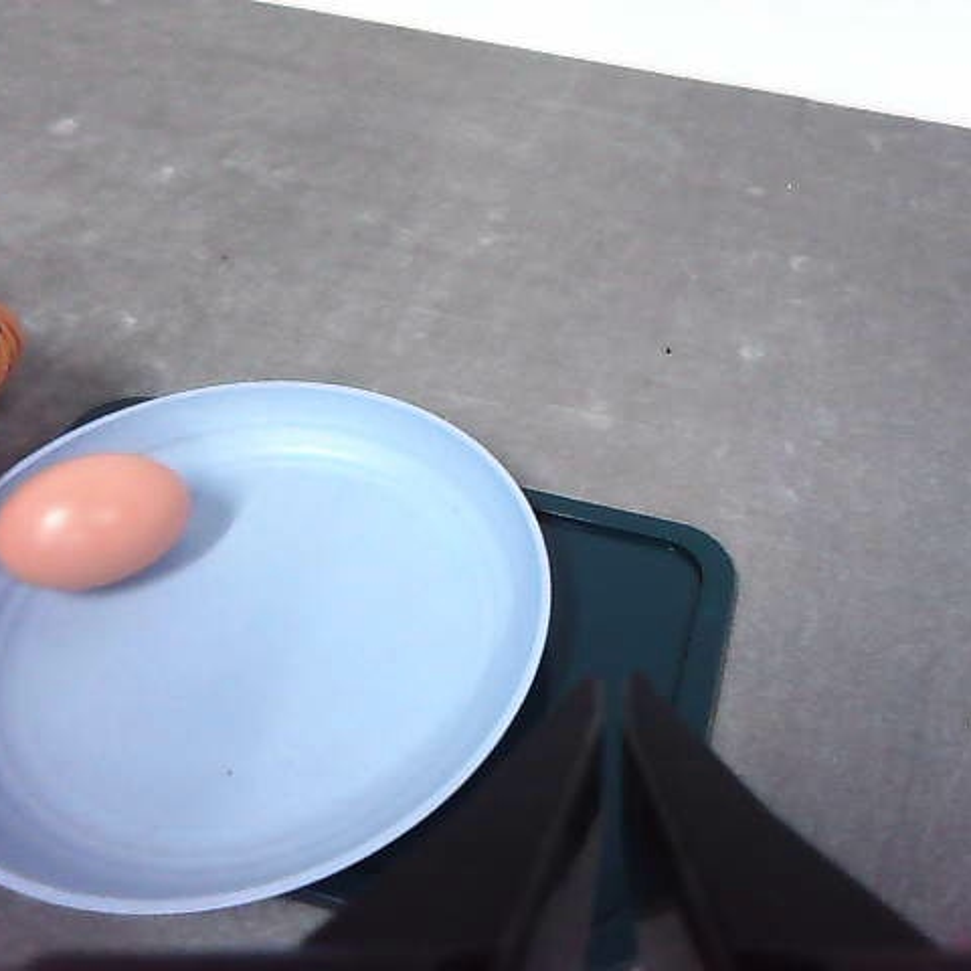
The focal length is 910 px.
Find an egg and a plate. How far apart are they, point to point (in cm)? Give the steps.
Egg: pixel (85, 524), depth: about 29.4 cm
Plate: pixel (201, 733), depth: about 28.9 cm
Difference across the image: about 7.6 cm
Depth difference = 29.4 - 28.9 = 0.5 cm
Straight-line distance = sqrt(difference across the image^2 + depth difference^2) = sqrt(7.6^2 + 0.5^2) = 7.6 cm
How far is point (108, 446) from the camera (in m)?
0.335
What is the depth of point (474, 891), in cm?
7.2
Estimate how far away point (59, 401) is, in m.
0.389
